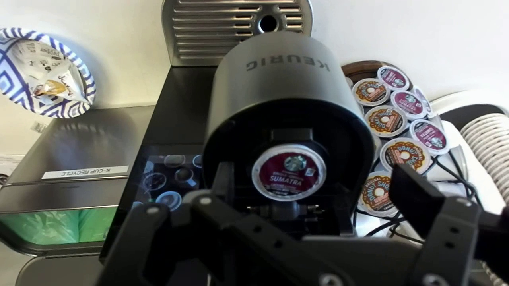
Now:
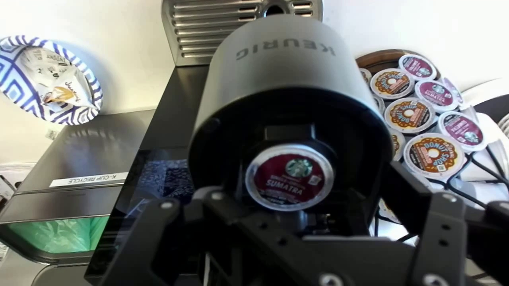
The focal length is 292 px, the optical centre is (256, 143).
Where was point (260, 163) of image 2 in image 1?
[264, 160]
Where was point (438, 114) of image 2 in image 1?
[410, 121]
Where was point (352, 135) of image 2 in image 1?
[342, 138]
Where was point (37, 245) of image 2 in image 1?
[25, 237]
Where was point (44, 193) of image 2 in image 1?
[36, 185]
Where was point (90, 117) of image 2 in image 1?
[82, 111]
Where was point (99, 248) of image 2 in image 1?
[110, 233]
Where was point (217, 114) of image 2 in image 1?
[234, 117]
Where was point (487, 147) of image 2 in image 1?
[449, 151]
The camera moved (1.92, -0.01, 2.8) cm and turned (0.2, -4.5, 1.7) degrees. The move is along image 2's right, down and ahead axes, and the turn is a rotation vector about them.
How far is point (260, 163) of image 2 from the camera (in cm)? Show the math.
Same point in image 1: (264, 160)
Lens distortion: small
Corrected for the turn = (264, 160) rotated by (-0.2, 4.5, -1.7) degrees = (288, 161)
Shift in x = 288 - 260 = 28 px
Pixels from centre = 288 - 256 = 32 px
Depth = (focal length · move right - pixels from centre · move ahead) / shift = (292 · 1.92 - 32 · 2.8) / 28 = (560.64 - 89.6) / 28 = 471.04 / 28 = 16.8 cm
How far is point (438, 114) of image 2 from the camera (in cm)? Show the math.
Same point in image 1: (410, 121)
Lens distortion: small
Corrected for the turn = (410, 121) rotated by (-0.2, 4.5, -1.7) degrees = (440, 116)
Shift in x = 440 - 438 = 2 px, too small to triangulate
Estimated depth ≈ 33.1 cm
